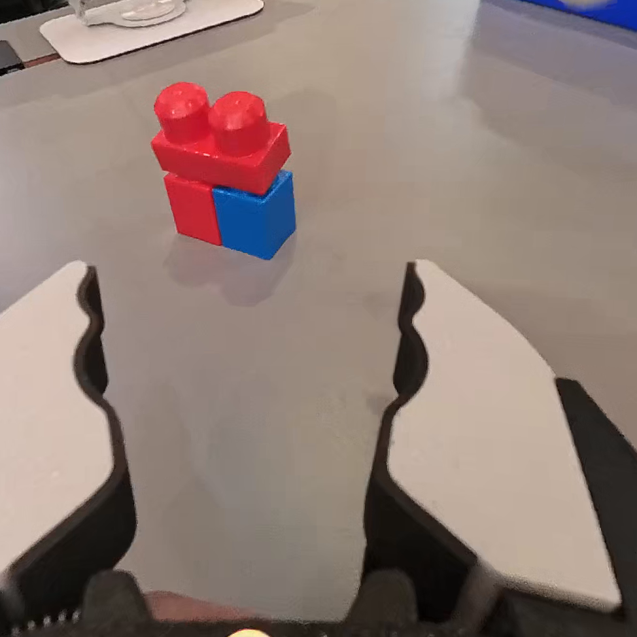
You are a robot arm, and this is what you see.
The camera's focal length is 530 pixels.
The estimated depth of the point at x=78, y=516 from the camera is 64mm.
The distance between the camera and the point at x=246, y=533 comes out to 186mm.
The distance between the camera and the point at x=146, y=146 comes out to 373mm.
The camera is separated from the point at x=433, y=324 by 104mm.
The point at x=301, y=343 has a depth from the camera of 244mm.
